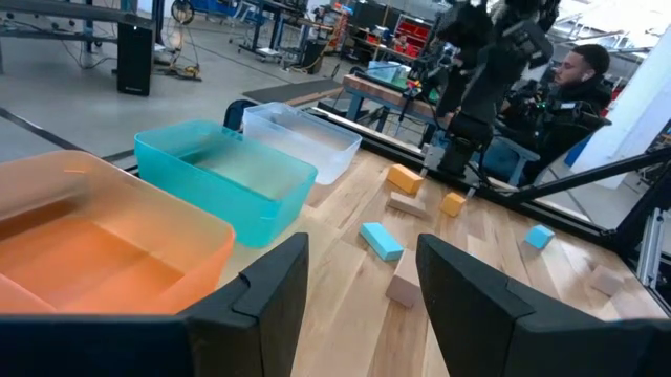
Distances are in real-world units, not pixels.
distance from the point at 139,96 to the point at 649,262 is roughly 11.7 ft
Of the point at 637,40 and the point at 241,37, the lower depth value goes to the point at 637,40.
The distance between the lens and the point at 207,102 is 11.3 ft.
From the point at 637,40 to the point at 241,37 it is 16.3 ft.
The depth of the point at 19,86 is 8.5 ft.
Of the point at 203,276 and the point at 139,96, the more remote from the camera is the point at 139,96.
